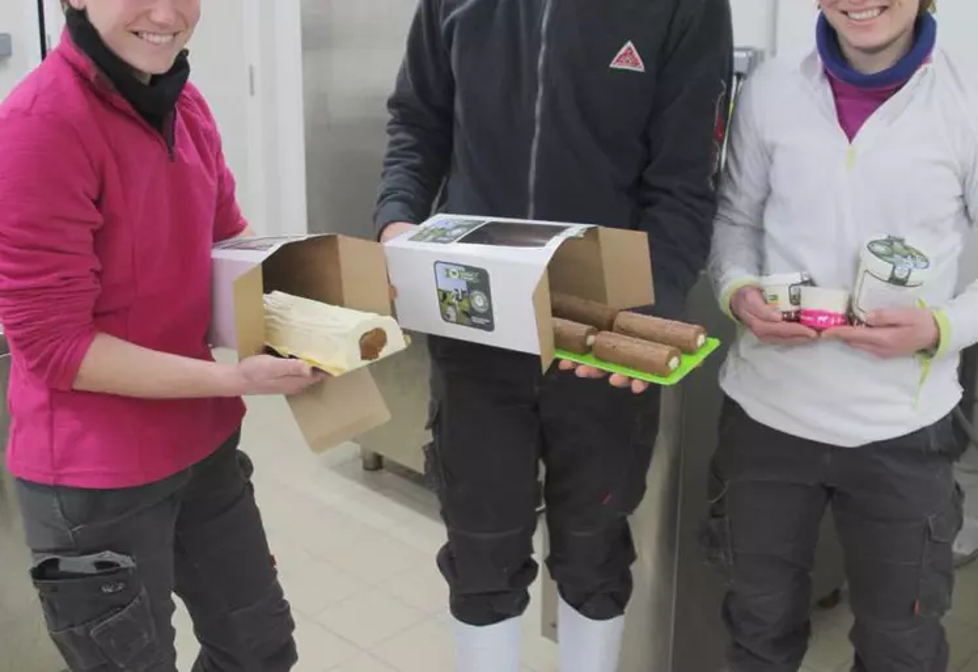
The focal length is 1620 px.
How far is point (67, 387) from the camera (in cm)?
264.8
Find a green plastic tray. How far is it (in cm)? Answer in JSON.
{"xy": [644, 376], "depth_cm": 278.9}
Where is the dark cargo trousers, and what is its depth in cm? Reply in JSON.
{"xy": [507, 472], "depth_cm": 317.8}
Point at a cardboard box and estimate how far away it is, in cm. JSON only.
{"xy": [512, 278], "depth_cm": 276.2}
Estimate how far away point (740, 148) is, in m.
3.099
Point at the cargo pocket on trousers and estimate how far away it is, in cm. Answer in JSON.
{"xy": [939, 560], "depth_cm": 300.2}
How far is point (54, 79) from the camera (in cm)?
258.6
